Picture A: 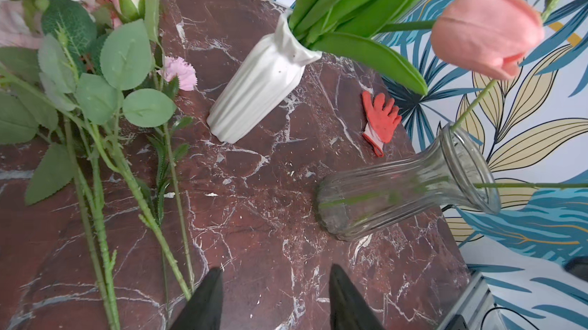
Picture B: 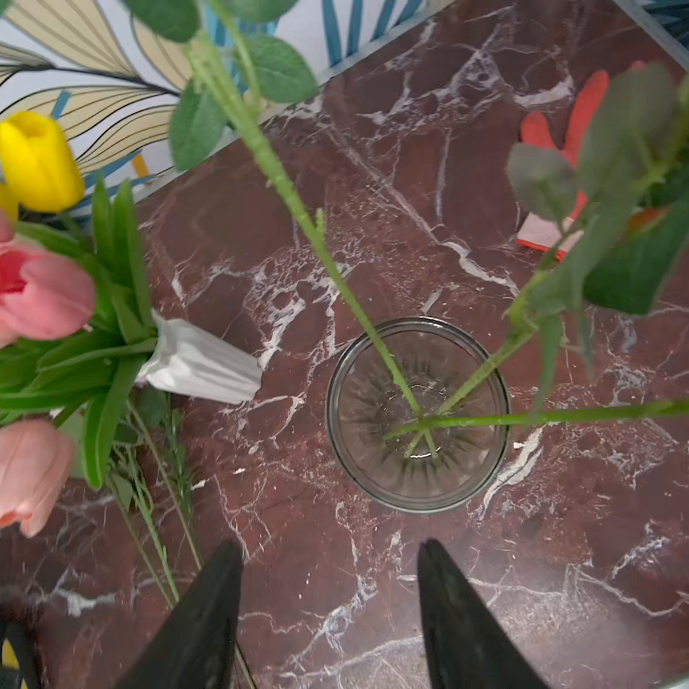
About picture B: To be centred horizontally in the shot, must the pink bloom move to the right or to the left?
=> right
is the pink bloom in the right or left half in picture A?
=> right
